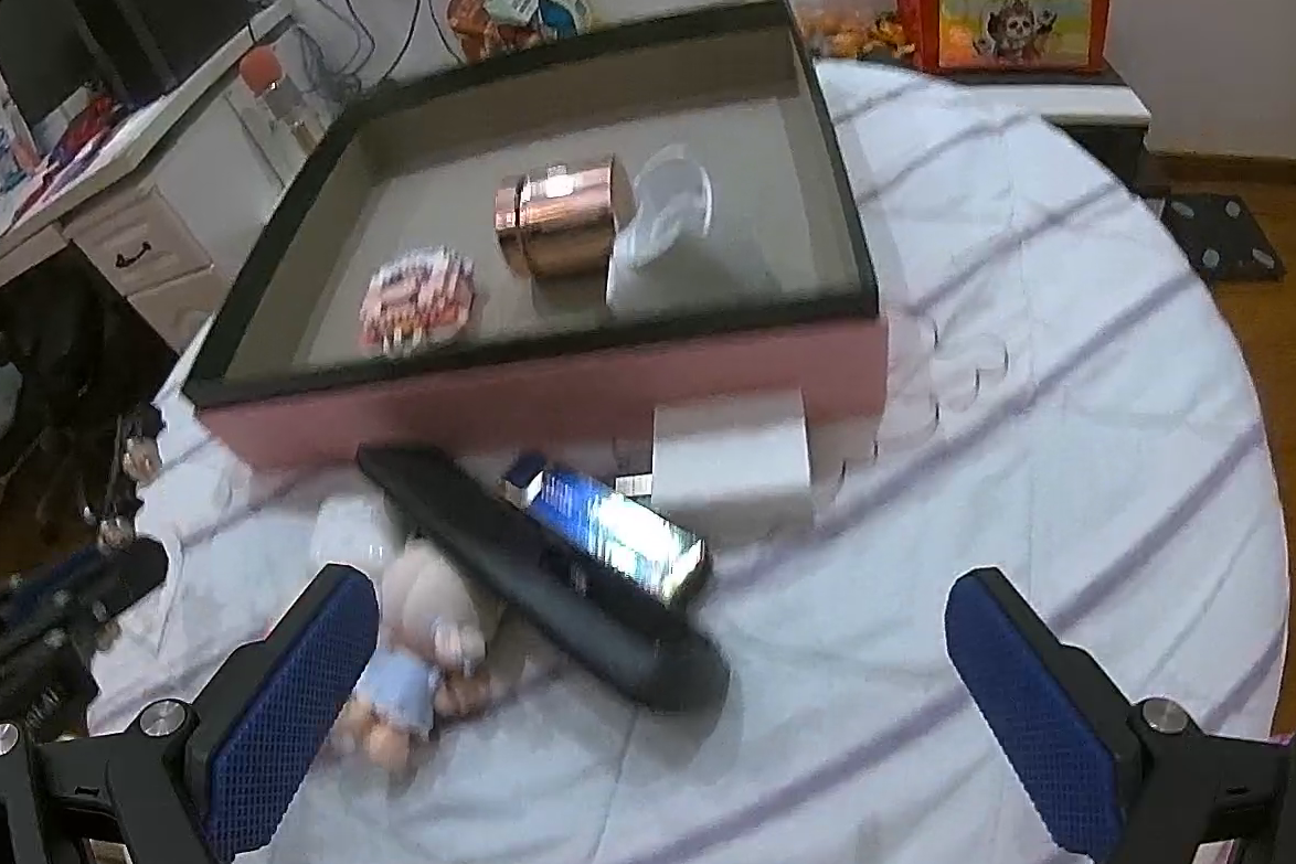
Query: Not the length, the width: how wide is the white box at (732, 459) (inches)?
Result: 1.9 in.
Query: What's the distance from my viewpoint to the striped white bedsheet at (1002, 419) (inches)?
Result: 8.2 in.
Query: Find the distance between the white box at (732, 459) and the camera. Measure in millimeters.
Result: 207 mm.
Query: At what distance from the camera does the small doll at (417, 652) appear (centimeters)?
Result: 18.9 cm.
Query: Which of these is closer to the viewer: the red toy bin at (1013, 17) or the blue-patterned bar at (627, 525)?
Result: The blue-patterned bar.
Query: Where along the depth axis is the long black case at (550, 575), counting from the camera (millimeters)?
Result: 183 mm.
